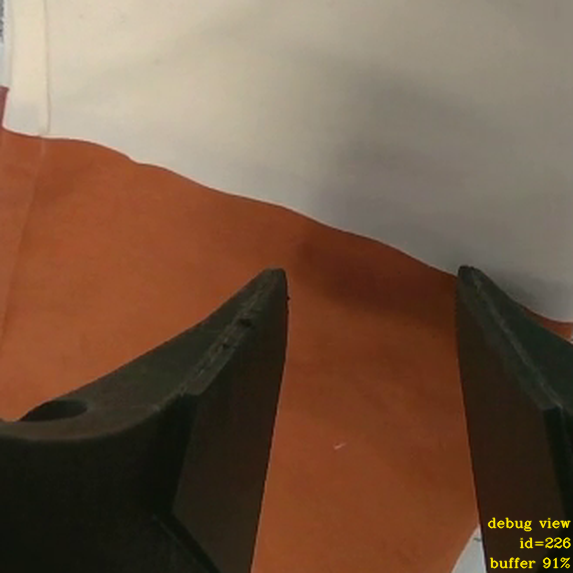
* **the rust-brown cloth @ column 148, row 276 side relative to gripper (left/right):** Left.
